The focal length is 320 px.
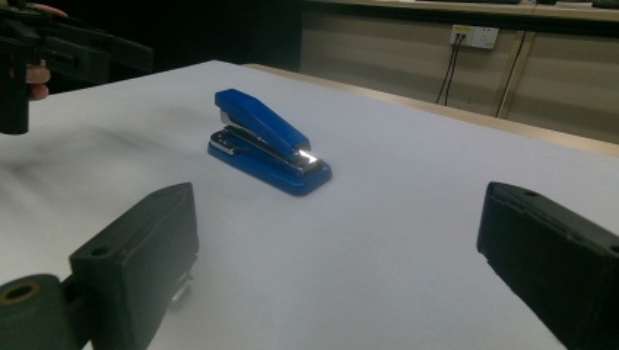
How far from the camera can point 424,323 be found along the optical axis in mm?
169

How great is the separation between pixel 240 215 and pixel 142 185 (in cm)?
10.2

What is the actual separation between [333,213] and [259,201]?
0.202 ft

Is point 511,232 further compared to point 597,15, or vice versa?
point 597,15

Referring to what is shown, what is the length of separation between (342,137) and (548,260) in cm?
30.0

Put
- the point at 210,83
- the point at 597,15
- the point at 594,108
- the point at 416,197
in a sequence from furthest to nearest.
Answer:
the point at 594,108 → the point at 597,15 → the point at 210,83 → the point at 416,197

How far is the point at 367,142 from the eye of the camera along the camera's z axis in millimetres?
352

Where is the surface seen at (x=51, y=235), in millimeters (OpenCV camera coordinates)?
(-184, 44, 225)

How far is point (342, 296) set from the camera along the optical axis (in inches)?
7.20

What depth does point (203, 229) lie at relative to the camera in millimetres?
231

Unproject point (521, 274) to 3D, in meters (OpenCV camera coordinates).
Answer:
(0.051, 0.024, 0.076)

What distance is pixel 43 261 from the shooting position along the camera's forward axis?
8.05 inches

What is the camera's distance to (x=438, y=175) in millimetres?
292

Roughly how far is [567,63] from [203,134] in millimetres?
1413

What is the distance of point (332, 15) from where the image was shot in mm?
1585

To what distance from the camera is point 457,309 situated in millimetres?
175

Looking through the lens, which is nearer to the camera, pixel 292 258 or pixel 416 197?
pixel 292 258

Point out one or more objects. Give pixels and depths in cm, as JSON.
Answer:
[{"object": "stapler", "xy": [266, 143], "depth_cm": 29.2}]
